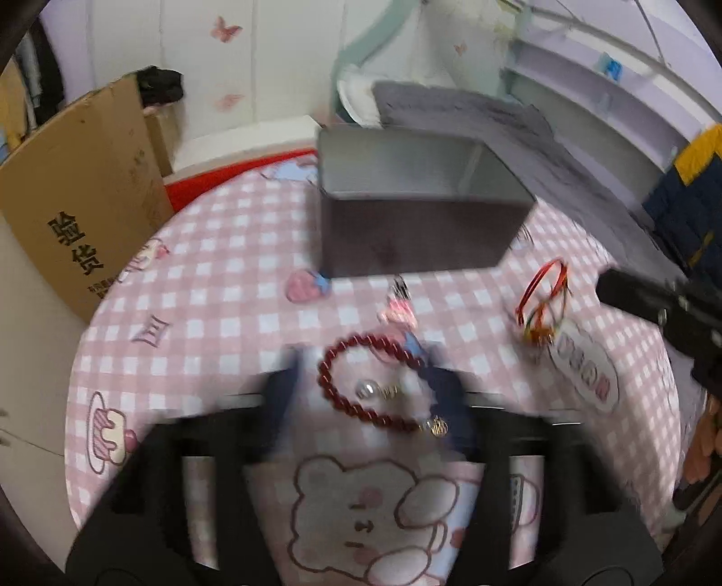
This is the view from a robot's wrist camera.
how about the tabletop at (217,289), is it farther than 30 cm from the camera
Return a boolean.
false

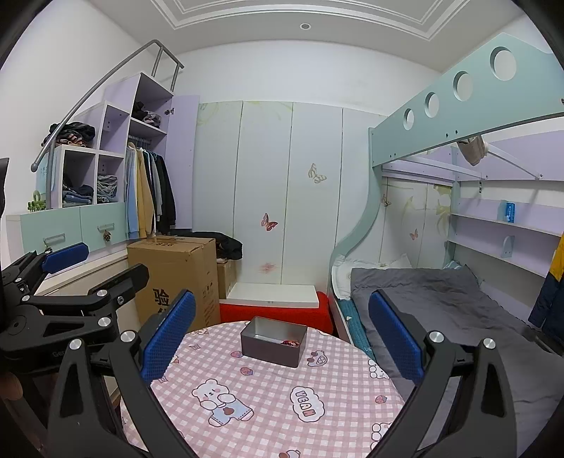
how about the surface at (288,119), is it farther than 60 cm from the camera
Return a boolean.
true

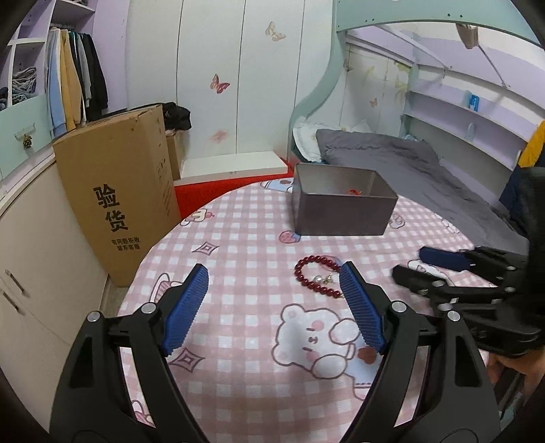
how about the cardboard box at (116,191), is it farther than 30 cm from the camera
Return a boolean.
true

